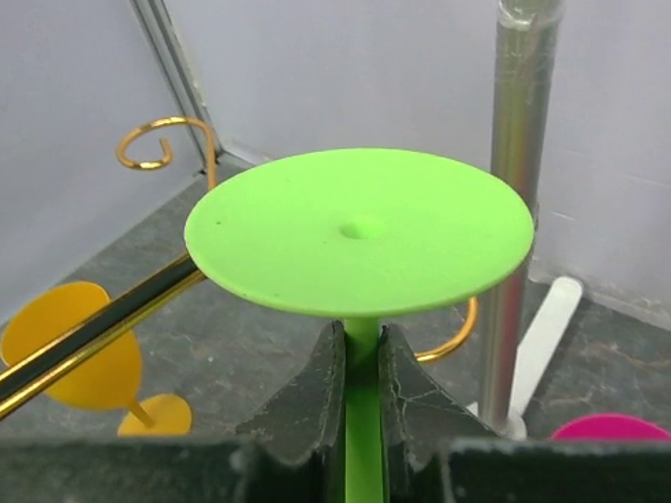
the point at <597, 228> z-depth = 46.9 cm
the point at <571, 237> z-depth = 49.5 cm
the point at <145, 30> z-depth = 77.3 cm
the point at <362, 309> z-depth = 9.0 cm
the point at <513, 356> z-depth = 31.3 cm
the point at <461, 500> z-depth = 3.1 cm
